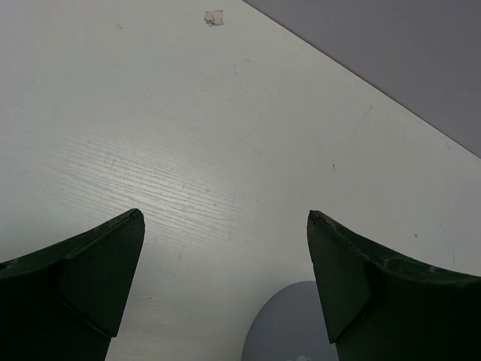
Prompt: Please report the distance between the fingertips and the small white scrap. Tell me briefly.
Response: About 33.1 centimeters from the small white scrap.

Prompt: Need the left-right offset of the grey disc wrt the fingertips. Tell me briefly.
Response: 6.0 centimeters to the right or so.

